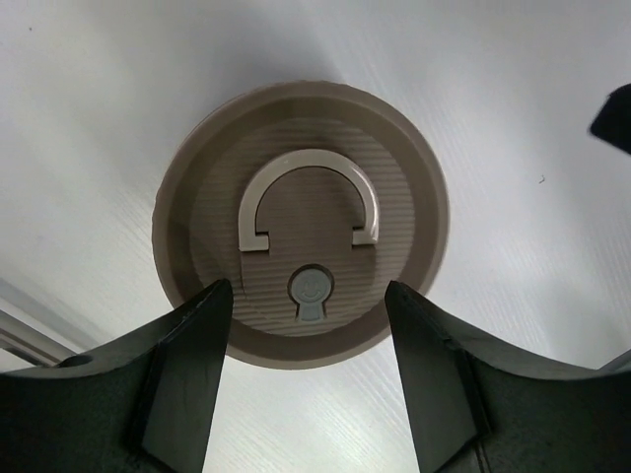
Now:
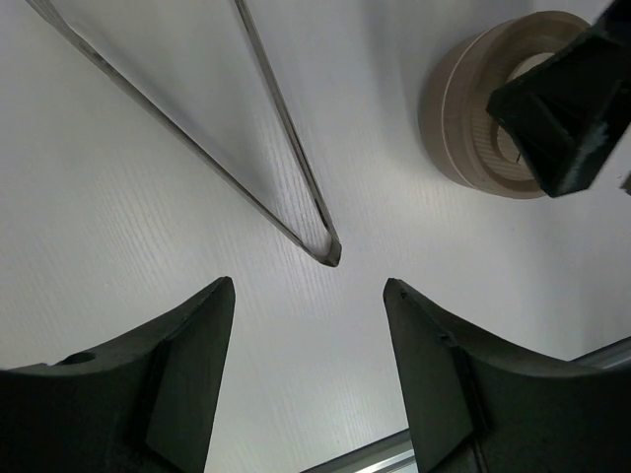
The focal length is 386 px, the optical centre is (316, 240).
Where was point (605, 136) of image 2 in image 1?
moved
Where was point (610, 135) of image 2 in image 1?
moved
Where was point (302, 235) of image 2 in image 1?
hidden
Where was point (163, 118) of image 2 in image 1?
out of view
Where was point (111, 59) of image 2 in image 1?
out of view
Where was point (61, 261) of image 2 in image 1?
out of view
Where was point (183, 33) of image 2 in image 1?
out of view
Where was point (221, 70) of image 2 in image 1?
out of view
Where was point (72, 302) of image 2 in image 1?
out of view
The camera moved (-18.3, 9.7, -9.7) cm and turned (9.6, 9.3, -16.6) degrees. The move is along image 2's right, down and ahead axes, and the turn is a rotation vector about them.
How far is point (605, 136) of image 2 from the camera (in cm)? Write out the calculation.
In image 1: it moved, so can't triangulate
Depth: about 14.7 cm
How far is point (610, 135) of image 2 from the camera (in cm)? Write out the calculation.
In image 1: it moved, so can't triangulate
Depth: about 14.7 cm
